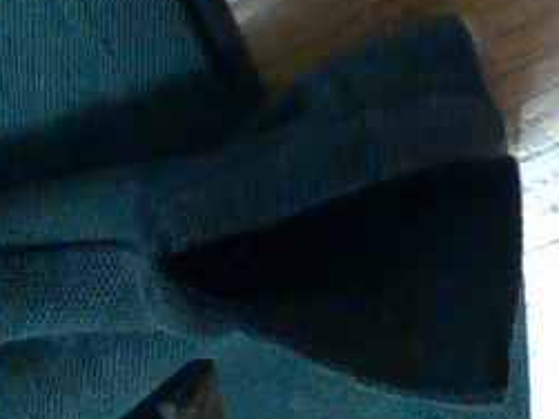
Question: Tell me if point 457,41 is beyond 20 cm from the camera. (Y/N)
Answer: N

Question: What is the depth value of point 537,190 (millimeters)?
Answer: 116

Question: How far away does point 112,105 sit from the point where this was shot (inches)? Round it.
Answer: 5

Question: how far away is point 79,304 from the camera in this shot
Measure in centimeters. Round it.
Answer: 13

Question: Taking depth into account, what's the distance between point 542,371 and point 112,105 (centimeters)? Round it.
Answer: 9

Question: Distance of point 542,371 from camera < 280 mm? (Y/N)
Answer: Y

